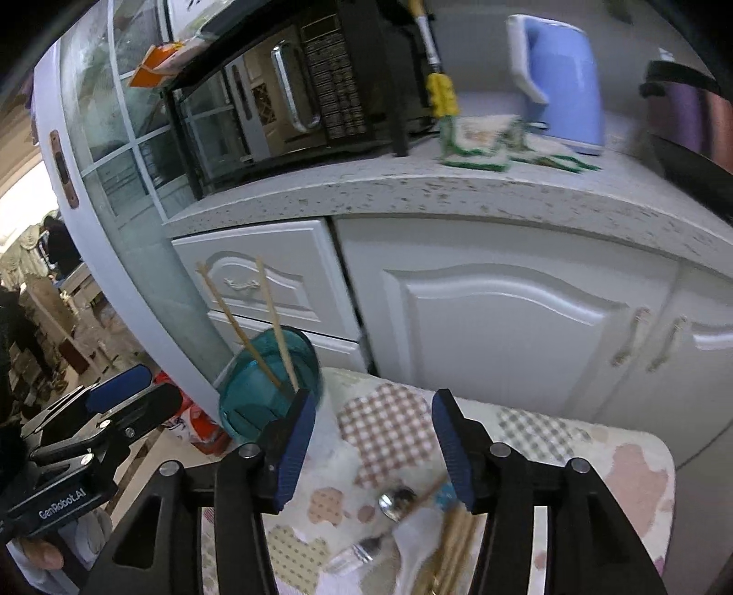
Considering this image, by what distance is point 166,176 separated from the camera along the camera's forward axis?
511 millimetres

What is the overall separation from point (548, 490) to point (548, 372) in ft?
1.209

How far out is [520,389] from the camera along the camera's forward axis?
41.1 centimetres

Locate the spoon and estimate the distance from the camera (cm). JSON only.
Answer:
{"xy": [396, 499], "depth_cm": 25.0}

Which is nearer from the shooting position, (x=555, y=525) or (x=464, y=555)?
(x=555, y=525)

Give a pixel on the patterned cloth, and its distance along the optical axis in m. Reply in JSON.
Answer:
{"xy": [596, 458], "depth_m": 0.228}

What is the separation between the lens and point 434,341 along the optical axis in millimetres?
424

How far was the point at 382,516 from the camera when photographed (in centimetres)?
25.5

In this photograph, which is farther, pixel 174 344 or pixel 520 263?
pixel 174 344

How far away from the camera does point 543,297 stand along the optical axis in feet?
0.949

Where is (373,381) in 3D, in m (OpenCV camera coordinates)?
(0.005, 0.081, 0.394)

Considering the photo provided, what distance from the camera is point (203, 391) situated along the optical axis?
0.709 m

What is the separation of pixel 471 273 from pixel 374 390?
0.199m

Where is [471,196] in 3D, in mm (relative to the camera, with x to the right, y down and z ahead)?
(94, -120, 231)

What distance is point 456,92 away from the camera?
472 mm

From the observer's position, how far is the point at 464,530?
0.722 ft

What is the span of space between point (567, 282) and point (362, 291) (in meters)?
0.281

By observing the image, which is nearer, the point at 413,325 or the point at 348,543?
the point at 348,543

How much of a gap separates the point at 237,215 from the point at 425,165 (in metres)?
0.288
